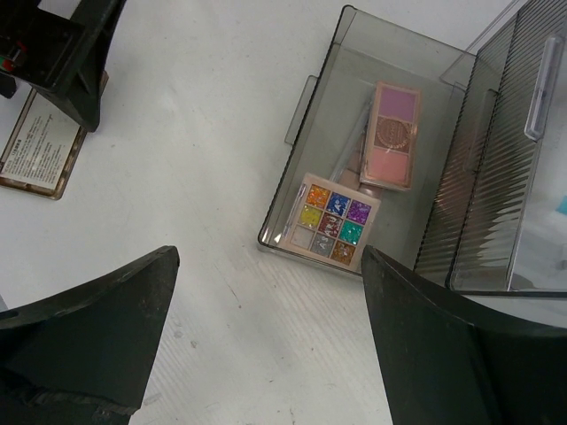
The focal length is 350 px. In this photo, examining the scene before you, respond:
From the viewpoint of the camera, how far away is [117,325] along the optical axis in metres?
0.097

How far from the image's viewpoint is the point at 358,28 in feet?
1.137

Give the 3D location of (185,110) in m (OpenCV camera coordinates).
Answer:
(-0.093, -0.102, 0.328)

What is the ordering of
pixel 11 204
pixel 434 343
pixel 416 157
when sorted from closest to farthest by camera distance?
pixel 434 343 → pixel 11 204 → pixel 416 157

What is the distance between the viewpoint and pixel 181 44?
34.2cm

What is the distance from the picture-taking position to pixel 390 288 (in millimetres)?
112

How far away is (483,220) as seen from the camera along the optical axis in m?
0.206

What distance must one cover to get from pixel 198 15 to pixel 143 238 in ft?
0.766

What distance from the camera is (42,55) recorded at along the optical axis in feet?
0.722

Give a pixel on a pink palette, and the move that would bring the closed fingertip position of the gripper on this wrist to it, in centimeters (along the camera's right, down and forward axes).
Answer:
(395,135), offset (11.1, -9.3, 17.4)

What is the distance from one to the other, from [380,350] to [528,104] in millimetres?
181

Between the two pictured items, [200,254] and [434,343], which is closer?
[434,343]

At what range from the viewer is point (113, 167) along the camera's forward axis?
1.008 feet

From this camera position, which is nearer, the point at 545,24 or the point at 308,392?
the point at 545,24

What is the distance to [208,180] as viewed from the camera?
1.039 feet

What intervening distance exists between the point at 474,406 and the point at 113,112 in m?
0.345

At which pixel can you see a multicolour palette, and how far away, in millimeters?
(335, 220), 302 millimeters

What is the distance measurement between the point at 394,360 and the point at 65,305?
0.094 meters

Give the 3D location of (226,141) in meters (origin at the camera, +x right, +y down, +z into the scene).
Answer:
(-0.054, -0.072, 0.327)
